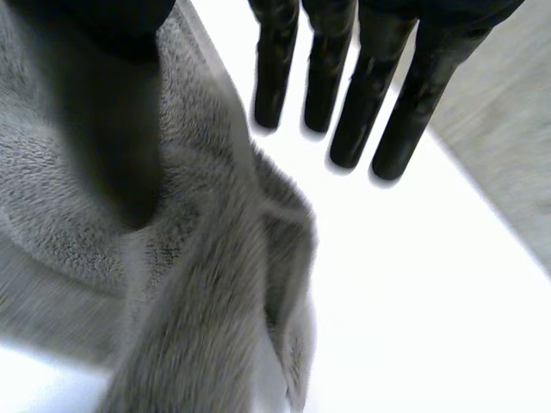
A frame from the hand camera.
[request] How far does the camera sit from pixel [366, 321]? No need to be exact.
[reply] 32 cm
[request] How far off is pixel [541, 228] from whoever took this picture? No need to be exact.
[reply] 57 cm
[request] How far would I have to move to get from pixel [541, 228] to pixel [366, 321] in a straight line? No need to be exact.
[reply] 45 cm
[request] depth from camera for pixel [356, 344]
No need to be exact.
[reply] 30 cm
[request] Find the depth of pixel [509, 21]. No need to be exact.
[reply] 57 cm
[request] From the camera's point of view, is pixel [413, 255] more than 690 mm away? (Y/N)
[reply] N
